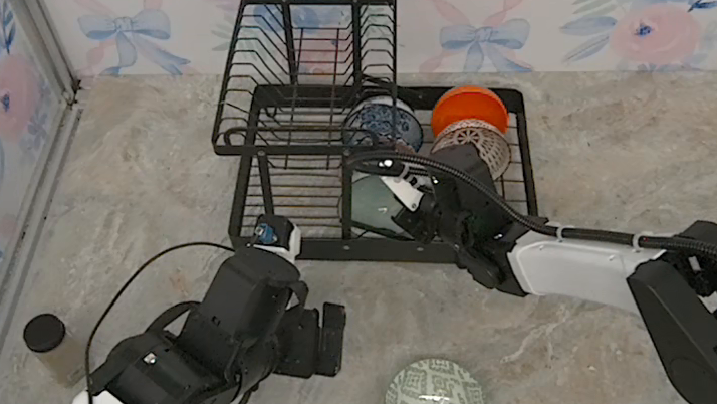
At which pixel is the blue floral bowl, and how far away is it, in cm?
(375, 117), 110.5 cm
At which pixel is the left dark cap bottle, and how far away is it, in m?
(42, 332), 0.843 m
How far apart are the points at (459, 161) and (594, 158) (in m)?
0.43
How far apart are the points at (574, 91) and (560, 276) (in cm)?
59.8
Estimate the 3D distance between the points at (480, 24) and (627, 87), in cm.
26.9
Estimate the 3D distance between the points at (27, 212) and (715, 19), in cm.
110.1
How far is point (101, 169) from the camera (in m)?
1.12
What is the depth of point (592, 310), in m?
0.98
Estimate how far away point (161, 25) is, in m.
1.18
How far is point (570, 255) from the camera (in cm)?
67.6
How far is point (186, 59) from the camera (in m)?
1.24
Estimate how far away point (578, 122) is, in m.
1.19
